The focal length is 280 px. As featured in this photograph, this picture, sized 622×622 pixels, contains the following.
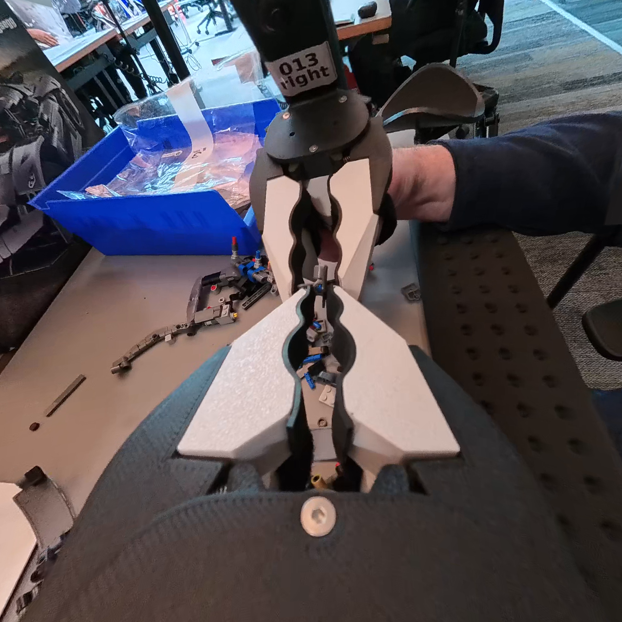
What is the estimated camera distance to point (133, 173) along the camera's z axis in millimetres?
456

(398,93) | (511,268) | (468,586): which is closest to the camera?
(468,586)

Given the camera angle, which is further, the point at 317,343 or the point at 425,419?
the point at 317,343

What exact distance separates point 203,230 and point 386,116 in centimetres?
27.3

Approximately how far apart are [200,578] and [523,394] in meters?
0.227

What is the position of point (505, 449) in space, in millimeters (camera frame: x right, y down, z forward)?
(44, 31, 61)

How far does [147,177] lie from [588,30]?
11.306 feet

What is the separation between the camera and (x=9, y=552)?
23.0 cm

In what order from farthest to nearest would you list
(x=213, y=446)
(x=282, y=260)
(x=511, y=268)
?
(x=511, y=268) > (x=282, y=260) > (x=213, y=446)

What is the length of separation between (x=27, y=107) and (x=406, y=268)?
0.552 m

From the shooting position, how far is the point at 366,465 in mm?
70

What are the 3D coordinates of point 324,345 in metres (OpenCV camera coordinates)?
(0.013, 0.034, 0.275)

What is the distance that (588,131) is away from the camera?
0.850ft

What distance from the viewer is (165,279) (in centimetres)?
39.3

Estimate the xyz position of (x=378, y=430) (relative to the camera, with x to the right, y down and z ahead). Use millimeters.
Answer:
(16, 28, 66)

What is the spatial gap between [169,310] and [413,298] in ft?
0.946

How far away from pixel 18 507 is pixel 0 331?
23.9 centimetres

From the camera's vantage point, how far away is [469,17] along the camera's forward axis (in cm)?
138.6

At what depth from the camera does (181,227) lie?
356 millimetres

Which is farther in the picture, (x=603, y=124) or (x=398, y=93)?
(x=398, y=93)

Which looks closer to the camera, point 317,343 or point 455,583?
point 455,583

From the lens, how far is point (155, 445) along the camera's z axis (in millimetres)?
65

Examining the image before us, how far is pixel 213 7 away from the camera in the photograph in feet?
14.486
